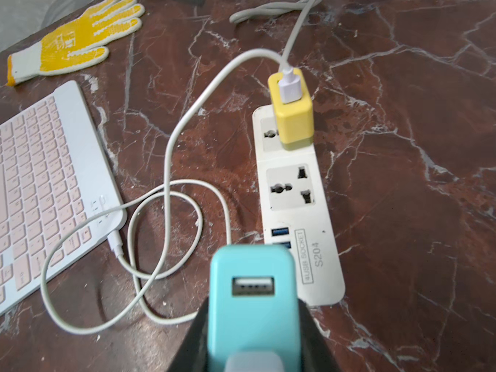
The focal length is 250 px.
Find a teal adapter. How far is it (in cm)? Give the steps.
Position in the image: (252, 288)
Edge pixels: (208, 314), (298, 314)
Span in the image = 298 − 208 = 90 px
Actual span ≈ 2.5 cm
Depth = focal length × actual span / span in the image = 250 × 2.5 / 90 = 6.9 cm
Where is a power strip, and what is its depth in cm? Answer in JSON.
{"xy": [292, 189], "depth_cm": 19.1}
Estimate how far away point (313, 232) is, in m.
0.17
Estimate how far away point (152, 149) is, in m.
0.28
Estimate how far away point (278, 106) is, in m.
0.17
